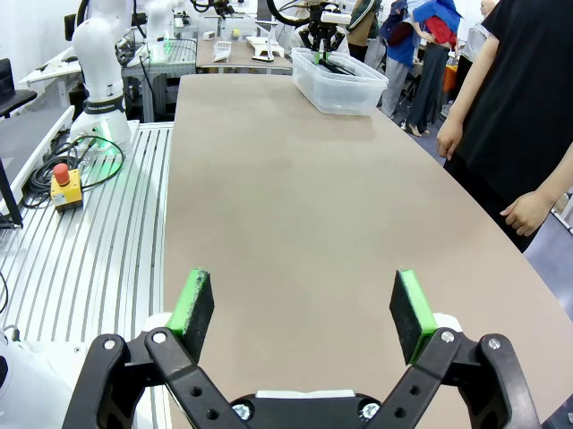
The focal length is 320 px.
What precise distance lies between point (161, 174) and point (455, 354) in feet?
2.67

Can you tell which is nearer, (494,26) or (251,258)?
(251,258)

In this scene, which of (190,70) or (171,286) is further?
(190,70)

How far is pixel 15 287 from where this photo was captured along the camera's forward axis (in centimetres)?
46.1

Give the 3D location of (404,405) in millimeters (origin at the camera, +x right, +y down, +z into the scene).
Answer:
(29, 45, 68)

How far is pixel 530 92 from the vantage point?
60.4cm

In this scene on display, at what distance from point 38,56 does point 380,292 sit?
11.886 ft

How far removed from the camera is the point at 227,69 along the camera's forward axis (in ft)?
6.07

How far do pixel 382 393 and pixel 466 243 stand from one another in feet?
1.05

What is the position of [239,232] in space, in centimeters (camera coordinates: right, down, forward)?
(-6.8, 1.3, 45.1)

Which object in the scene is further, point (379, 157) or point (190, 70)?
point (190, 70)

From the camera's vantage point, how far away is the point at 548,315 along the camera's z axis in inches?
15.14

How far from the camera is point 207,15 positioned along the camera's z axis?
238.1cm

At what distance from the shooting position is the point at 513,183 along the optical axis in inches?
28.86

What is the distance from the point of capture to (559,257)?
76.16 inches

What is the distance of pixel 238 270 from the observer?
39.9cm

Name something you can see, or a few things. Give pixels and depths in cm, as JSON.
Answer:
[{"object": "worktop", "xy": [295, 179], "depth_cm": 57.0}]

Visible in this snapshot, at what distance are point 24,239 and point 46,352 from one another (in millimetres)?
323
